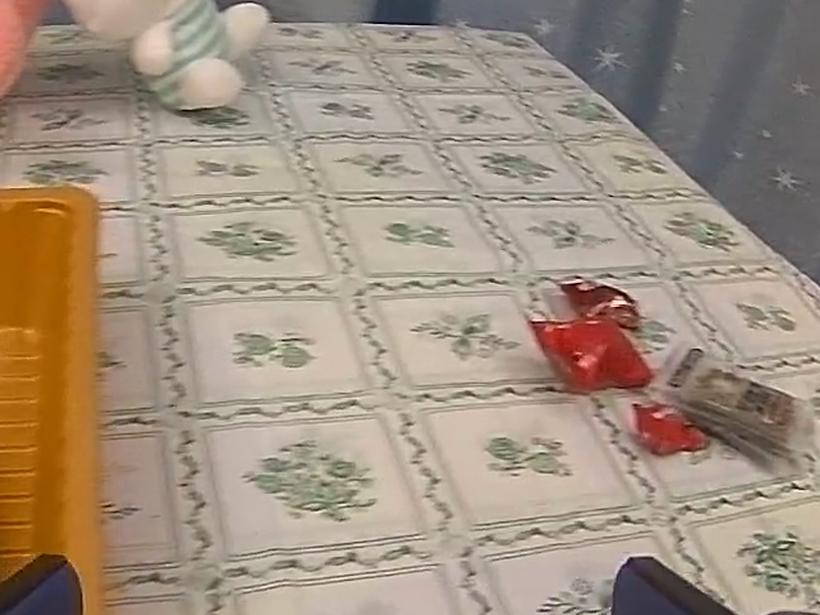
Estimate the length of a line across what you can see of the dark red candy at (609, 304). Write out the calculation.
Physical size ≈ 4.8 cm
Opposite edges: (558, 289), (640, 313)
Size in pixels = √((640 − 558)² + (313 − 289)²) = 85 px
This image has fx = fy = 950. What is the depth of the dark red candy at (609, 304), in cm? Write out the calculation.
Distance from the camera = focal length × physical size ÷ size in pixels = 950 × 4.8 ÷ 85 = 53.6 cm
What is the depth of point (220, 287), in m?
0.484
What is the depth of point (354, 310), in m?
0.486
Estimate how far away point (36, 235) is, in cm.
42.7
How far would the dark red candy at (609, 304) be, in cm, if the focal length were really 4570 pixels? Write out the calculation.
Distance from the camera = focal length × physical size ÷ size in pixels = 4570 × 4.8 ÷ 85 = 258.1 cm
